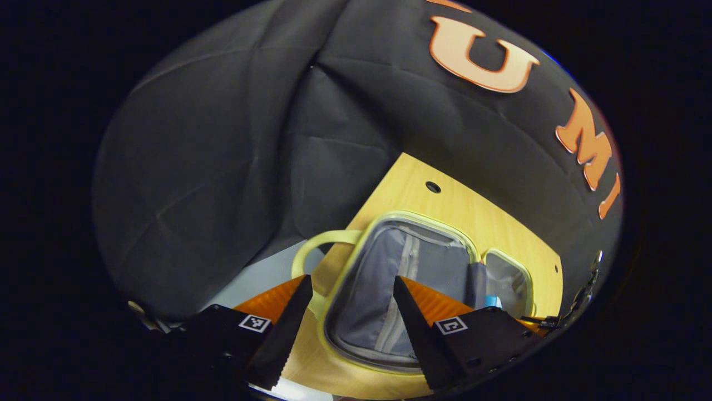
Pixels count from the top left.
Determine whether pixel (x=293, y=216) is positioned at a distance of less than 20 in from the camera. -> No.
Determine whether pixel (x=424, y=332) is positioned at a distance of less than 2 in from the camera. -> No.
Determine whether pixel (x=383, y=115) is positioned at a distance of less than 30 in from the camera. -> Yes.
Determine whether pixel (x=289, y=311) is positioned at a distance of less than 8 in from the camera. -> Yes.
Determine whether pixel (x=311, y=162) is positioned at a distance of less than 10 in from the camera. -> No.
Determine whether pixel (x=221, y=260) is positioned at a distance of less than 41 in from the camera. -> Yes.
Please tell me the depth of pixel (x=505, y=186) as seen from the camera. -> 19.2 in.
I need the actual distance from pixel (x=311, y=162) to pixel (x=221, y=260), not the on-screen one. -> 28.1 in.
